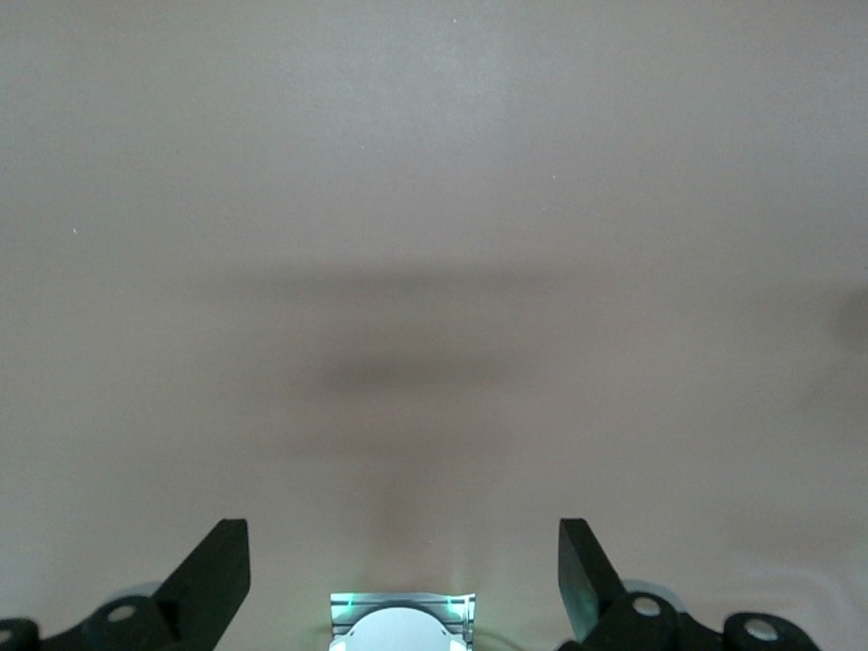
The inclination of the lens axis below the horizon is 71°.
